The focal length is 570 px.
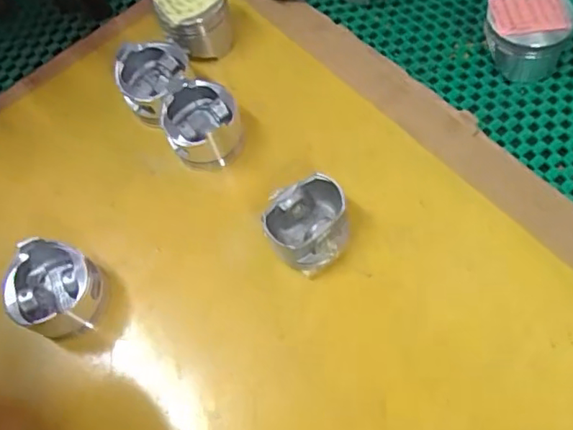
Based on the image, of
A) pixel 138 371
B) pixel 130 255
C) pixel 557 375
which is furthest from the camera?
pixel 130 255

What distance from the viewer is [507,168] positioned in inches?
19.94

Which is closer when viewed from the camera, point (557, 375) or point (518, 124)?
point (557, 375)

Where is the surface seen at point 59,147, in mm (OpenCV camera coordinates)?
(-229, -68, 582)

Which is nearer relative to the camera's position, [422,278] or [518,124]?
[422,278]

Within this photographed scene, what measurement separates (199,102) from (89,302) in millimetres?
208

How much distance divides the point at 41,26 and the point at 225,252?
1.187 ft

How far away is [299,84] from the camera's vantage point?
1.830 feet

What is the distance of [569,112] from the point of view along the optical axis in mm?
534

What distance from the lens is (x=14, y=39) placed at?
2.128 feet

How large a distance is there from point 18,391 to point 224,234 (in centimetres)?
21.4

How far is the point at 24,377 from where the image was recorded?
482 millimetres

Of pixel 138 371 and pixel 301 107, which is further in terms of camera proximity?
pixel 301 107

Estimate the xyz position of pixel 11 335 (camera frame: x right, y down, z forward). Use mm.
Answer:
(-238, 104, 498)

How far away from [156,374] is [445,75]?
395mm

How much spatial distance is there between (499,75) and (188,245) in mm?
343

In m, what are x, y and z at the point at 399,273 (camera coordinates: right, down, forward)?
(0.095, 0.049, 0.466)

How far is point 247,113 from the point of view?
0.566 metres

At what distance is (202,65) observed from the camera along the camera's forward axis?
0.594 meters

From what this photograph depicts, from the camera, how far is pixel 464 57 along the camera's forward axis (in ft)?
1.864

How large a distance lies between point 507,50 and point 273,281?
1.013 ft

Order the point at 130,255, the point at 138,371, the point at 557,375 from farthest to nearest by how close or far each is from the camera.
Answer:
1. the point at 130,255
2. the point at 138,371
3. the point at 557,375

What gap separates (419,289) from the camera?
45.8 cm
